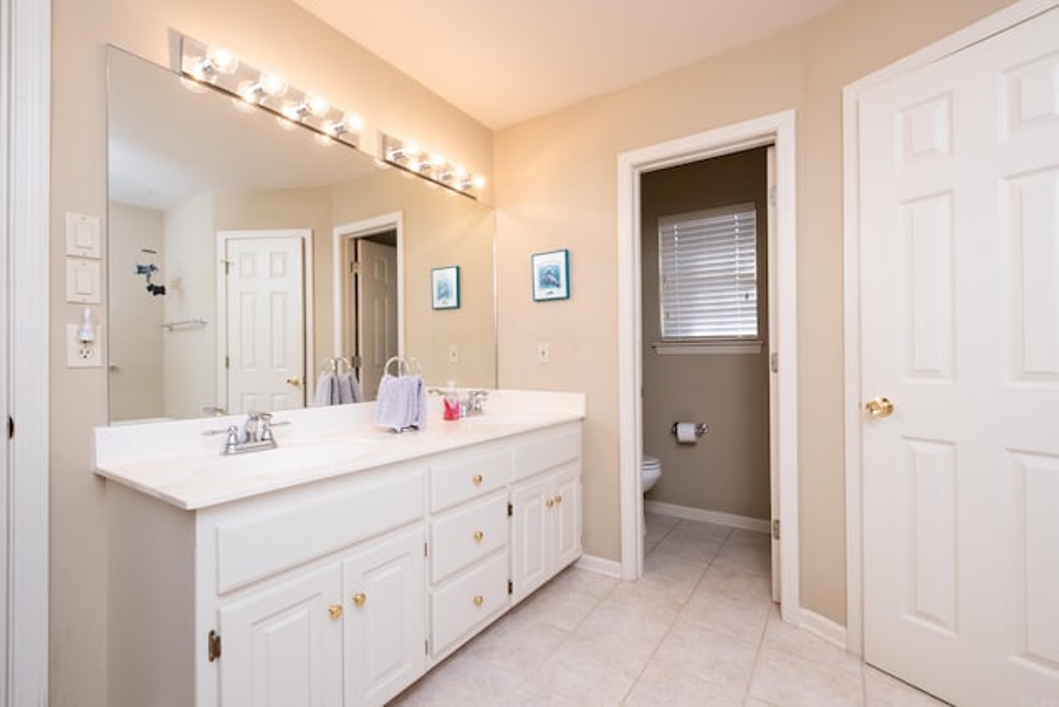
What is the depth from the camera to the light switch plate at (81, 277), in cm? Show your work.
Edge pixels: (84, 258), (84, 304)
Physical span across the line of sight ≈ 12.3 cm
Span in the image = 304 - 258 = 46 px
Focal length ≈ 470 px
Depth = focal length · physical span / span in the image = 470 · 12.3 / 46 = 125.7 cm
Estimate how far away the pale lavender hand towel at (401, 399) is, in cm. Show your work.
Edge pixels: (402, 375), (402, 431)
Physical span across the line of sight ≈ 22.3 cm
Span in the image = 431 - 375 = 56 px
Depth = focal length · physical span / span in the image = 470 · 22.3 / 56 = 187.2 cm
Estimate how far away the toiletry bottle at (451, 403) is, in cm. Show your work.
Edge pixels: (450, 381), (452, 421)
Physical span across the line of sight ≈ 19.0 cm
Span in the image = √((452 - 450)² + (421 - 381)²) = 40 px
Depth = focal length · physical span / span in the image = 470 · 19.0 / 40 = 223.2 cm
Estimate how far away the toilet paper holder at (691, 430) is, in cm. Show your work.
Edge pixels: (671, 431), (706, 432)
Physical span across the line of sight ≈ 23.1 cm
Span in the image = √((706 - 671)² + (432 - 431)²) = 35 px
Depth = focal length · physical span / span in the image = 470 · 23.1 / 35 = 310.2 cm
